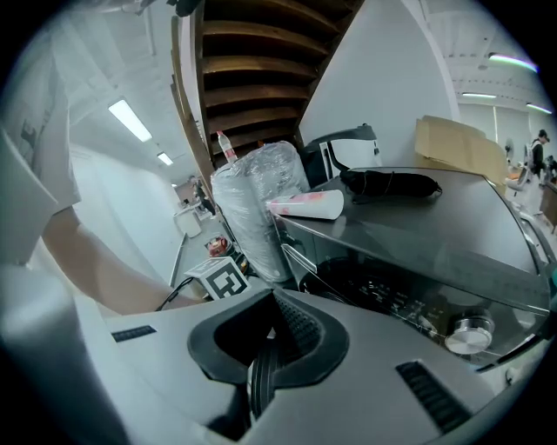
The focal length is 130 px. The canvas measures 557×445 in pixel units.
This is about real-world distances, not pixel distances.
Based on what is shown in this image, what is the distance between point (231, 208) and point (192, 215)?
3269mm

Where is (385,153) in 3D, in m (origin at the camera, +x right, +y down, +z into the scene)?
(1.065, -0.679, 0.965)

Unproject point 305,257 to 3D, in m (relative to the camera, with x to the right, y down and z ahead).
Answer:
(0.074, 0.087, 0.325)

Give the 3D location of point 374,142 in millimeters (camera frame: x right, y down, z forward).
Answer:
(809, -661, 830)

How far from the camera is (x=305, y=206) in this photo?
267 mm

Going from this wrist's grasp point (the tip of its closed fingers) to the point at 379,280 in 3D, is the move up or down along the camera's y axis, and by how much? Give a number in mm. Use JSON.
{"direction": "down", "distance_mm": 27}

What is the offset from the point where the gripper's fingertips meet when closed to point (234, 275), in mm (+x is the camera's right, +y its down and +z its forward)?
(-57, 29, 86)

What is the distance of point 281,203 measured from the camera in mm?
320

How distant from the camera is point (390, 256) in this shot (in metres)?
0.129

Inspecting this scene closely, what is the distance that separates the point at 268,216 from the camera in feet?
2.386

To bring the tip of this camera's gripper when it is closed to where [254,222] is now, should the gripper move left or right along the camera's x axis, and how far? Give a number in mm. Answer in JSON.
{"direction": "left", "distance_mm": 115}

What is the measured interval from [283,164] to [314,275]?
0.609 meters

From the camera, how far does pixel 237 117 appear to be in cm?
106.2

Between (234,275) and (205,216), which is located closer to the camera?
(234,275)

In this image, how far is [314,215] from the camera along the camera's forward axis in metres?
0.262

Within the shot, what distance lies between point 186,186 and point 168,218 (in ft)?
5.908

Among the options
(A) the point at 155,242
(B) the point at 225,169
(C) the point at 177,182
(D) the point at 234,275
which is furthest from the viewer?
(C) the point at 177,182

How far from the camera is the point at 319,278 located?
302 millimetres

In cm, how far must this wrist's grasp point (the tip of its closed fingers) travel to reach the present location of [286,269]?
79.7

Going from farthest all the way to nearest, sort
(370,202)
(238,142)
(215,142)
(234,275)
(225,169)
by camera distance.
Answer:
(238,142)
(215,142)
(225,169)
(370,202)
(234,275)

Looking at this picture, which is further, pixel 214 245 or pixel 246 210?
pixel 214 245

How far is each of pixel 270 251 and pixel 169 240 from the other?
9.353 feet

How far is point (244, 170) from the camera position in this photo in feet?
2.067

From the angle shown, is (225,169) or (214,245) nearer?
(225,169)

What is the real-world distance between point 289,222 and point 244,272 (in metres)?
1.240

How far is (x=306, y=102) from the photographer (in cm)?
121.6

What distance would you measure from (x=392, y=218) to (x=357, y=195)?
14.6 centimetres
